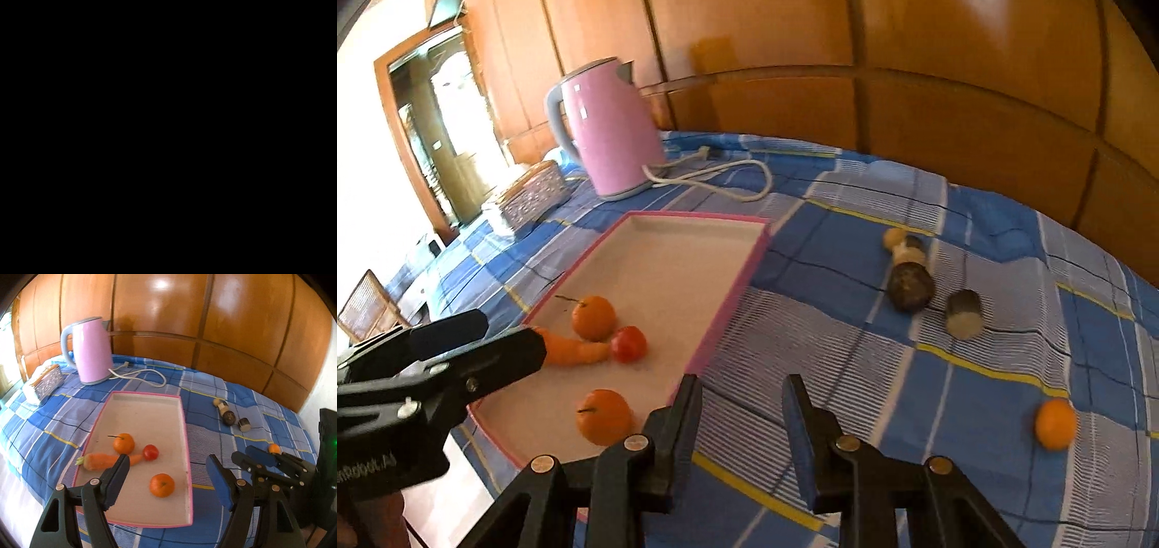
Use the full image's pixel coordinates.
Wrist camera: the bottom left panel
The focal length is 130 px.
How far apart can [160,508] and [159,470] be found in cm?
7.2

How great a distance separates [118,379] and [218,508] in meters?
0.482

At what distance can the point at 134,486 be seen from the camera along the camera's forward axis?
0.638 feet

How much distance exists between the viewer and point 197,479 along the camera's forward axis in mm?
220

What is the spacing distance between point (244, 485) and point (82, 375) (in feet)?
1.692

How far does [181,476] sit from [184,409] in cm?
19.7

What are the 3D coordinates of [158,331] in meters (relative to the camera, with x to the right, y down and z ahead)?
(-0.035, -0.361, 0.435)

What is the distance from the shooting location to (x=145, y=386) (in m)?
0.418

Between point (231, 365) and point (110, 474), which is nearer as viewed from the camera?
point (110, 474)

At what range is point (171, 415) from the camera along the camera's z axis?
328 mm

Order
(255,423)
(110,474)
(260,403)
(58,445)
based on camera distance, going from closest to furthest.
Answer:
(110,474)
(58,445)
(255,423)
(260,403)

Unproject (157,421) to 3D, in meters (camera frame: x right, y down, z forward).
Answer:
(-0.024, 0.002, 0.309)

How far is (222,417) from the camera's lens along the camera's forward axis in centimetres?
34.1

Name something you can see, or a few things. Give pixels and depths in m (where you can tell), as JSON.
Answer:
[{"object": "pink-rimmed white tray", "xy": [161, 421], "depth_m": 0.310}, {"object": "loose orange", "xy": [274, 449], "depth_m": 0.266}, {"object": "carrot", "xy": [101, 461], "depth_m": 0.181}, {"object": "patterned box", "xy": [47, 380]}, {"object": "white cord", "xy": [139, 377]}, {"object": "pink kettle", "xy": [91, 352], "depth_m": 0.326}]

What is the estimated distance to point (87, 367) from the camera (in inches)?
14.01

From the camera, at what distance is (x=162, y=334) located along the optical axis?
446mm

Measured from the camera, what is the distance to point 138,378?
17.75 inches

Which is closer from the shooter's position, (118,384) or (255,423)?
(255,423)
